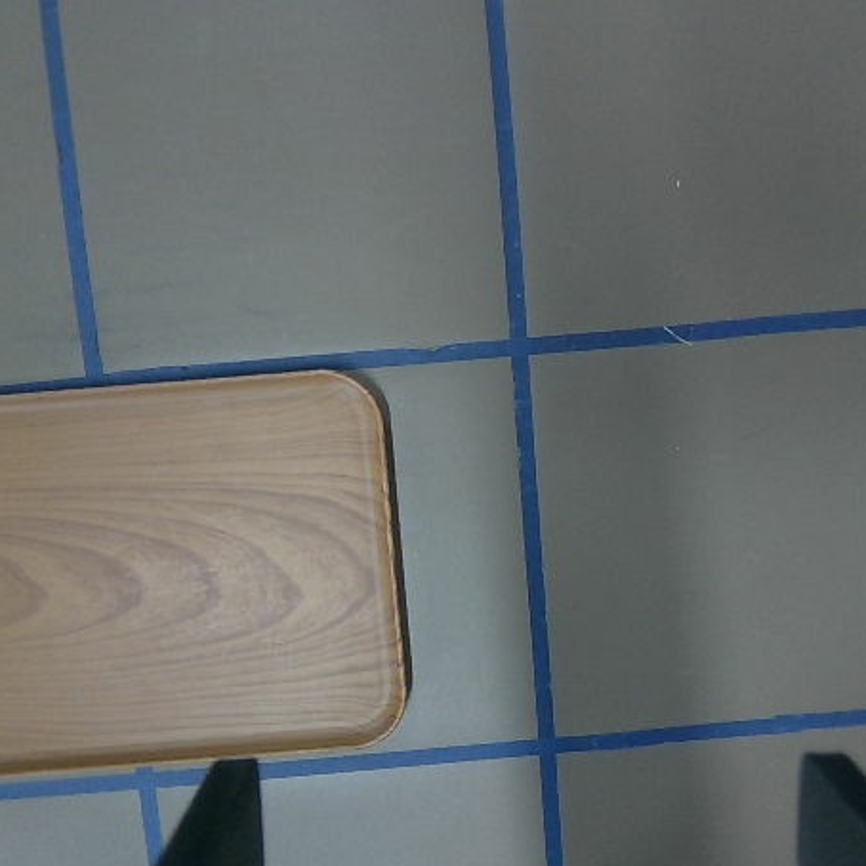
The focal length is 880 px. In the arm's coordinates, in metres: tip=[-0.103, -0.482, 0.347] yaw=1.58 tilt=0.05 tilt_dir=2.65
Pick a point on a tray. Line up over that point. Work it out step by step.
Tray: at (128, 573)
Spot straight below the gripper: (466, 517)
Offset right in the image ≈ -0.197 m
Offset up in the image ≈ -0.028 m
Image right, in the arm's axes = (cos(yaw), sin(yaw)) = (cos(1.58), sin(1.58)) = (-0.009, 1.000)
Image up, in the arm's axes = (-sin(yaw), cos(yaw)) = (-1.000, -0.009)
Move = offset right × image right + offset up × image up = -0.197 × (-0.009, 1.000) + (-0.028) × (-1.000, -0.009) = (0.030, -0.197) m
Goal = tip + move = (-0.103, -0.482) + (0.030, -0.197) = (-0.073, -0.679) m
Length of the move = √(0.030² + (-0.197)²) = 0.199 m
Already lined up (within 0.02 m)? 0.199 ≥ 0.02, so no
